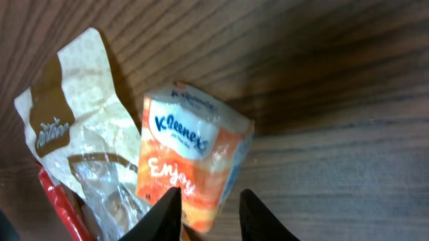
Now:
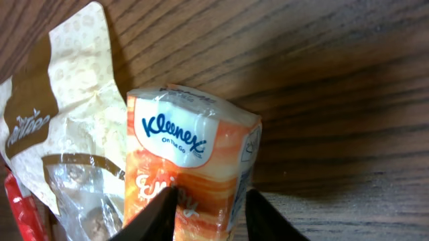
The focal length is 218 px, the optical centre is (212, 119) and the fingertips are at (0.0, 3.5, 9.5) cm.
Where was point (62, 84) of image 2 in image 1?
[74, 97]
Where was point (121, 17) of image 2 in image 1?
[116, 40]
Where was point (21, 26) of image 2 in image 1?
[32, 45]
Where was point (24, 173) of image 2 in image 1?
[54, 168]
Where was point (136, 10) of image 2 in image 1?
[127, 35]
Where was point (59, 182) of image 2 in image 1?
[83, 175]
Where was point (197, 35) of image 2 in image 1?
[183, 51]
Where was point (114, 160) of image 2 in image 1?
[124, 155]
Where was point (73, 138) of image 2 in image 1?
[89, 142]
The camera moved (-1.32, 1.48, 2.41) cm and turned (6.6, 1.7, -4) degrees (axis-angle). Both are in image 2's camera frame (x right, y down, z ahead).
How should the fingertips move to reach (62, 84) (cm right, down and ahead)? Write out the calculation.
Match in image 1: (74, 97)
Lens distortion: small
With the camera's turn undone = (74, 97) rotated by (-6.6, -1.7, 4) degrees = (67, 112)
Disparity in y = 112 − 84 = 28 px
Pixels from centre = 112 − 119 = -7 px
Depth = (focal length × move down − pixels from centre × move ahead) / disparity = (218 × 1.48 − (-7) × 2.41) / 28 = (322.64 − (-16.87)) / 28 = 339.51 / 28 = 12.1 cm
Right of the camera ≈ -8.5 cm
Down from the camera ≈ -2.0 cm
Offset = (right, down, depth) − fingertips = (-8.5, -2.0, 12.1) − (0.0, 3.5, 9.5) = (-8.5, -5.5, 2.6) cm
If I closed now, would that point be between the fingertips? no
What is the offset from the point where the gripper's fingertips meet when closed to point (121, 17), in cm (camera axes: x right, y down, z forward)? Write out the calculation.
Match in image 1: (116, 40)
Lens distortion: small
With the camera's turn undone = (116, 40) rotated by (-6.6, -1.7, 4) degrees = (117, 60)
Disparity in y = 60 − 17 = 43 px
Pixels from centre = 60 − 119 = -59 px
Depth = (focal length × move down − pixels from centre × move ahead) / disparity = (218 × 1.48 − (-59) × 2.41) / 43 = (322.64 − (-142.19)) / 43 = 464.83 / 43 = 10.8 cm
Right of the camera = (x − centre x) × depth / focal length = (121 − 212) × 10.8 / 218 = -4.5 cm
Down from the camera = (y − centre y) × depth / focal length = (17 − 119) × 10.8 / 218 = -5.1 cm
Offset = (right, down, depth) − fingertips = (-4.5, -5.1, 10.8) − (0.0, 3.5, 9.5) = (-4.5, -8.6, 1.3) cm
If I closed now, would that point be between the fingertips? no
